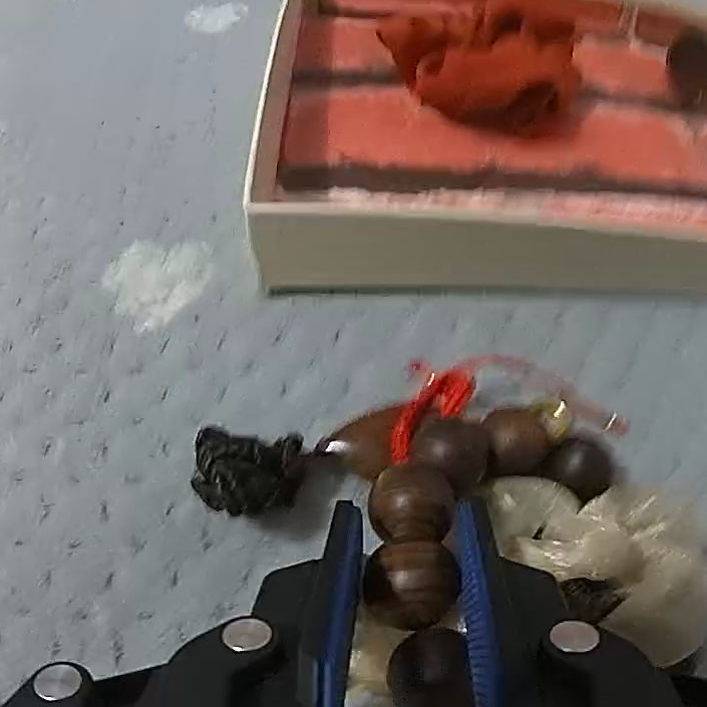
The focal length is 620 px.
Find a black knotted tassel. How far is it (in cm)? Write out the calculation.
Position in the image: (243, 465)
Endpoints: (250, 517), (258, 437)
Size in pixels = sqrt((258 - 250)^2 + (517 - 437)^2) = 80 px
Physical size ≈ 1.9 cm
Depth = focal length * physical size / size in pixels = 620 * 1.9 / 80 = 14.7 cm
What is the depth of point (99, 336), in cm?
17.9
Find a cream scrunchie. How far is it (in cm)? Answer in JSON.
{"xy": [599, 542], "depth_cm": 12.5}
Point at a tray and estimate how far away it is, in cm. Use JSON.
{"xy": [508, 253], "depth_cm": 18.4}
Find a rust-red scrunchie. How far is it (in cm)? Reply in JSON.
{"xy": [489, 70], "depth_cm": 22.5}
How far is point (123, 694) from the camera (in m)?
0.07
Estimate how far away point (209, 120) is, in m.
0.25
